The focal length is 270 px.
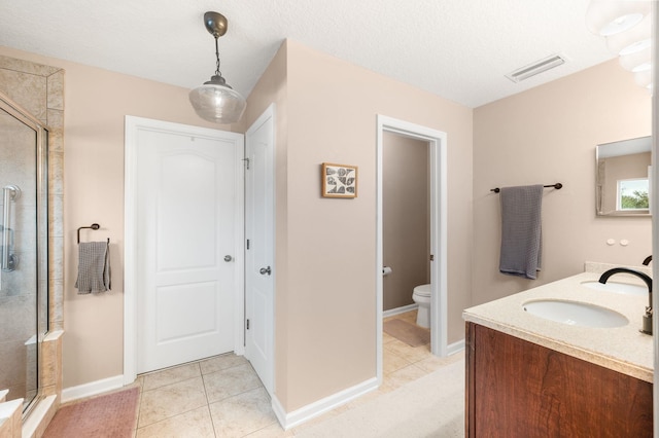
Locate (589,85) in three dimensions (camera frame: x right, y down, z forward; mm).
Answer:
(1974, -1012, 2029)

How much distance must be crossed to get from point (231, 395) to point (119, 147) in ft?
6.81

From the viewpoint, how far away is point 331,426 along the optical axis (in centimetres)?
168

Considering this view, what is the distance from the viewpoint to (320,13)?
1.48 metres

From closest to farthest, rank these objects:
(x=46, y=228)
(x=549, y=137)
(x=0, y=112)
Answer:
(x=0, y=112)
(x=46, y=228)
(x=549, y=137)

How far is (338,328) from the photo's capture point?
1.87m

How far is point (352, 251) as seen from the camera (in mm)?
1938

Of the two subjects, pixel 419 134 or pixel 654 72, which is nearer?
pixel 654 72

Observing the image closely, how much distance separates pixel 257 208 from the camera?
221 cm

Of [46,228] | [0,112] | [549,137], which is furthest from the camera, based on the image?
[549,137]

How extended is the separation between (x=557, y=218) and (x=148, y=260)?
3438mm

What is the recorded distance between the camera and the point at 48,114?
188 centimetres

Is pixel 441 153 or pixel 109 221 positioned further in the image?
pixel 441 153

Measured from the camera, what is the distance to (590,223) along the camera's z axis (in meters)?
2.04

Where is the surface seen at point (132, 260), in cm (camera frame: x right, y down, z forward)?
(-157, 33, 212)

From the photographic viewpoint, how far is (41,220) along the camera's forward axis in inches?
71.4

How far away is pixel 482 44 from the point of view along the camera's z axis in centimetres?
176

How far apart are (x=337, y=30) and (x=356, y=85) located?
16.8 inches

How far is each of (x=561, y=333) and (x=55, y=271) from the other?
289cm

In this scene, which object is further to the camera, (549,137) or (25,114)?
(549,137)

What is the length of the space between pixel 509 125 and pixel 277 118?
2149mm

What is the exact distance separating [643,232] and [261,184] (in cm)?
270

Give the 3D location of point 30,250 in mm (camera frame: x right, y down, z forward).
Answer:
(-1958, 206, 1749)
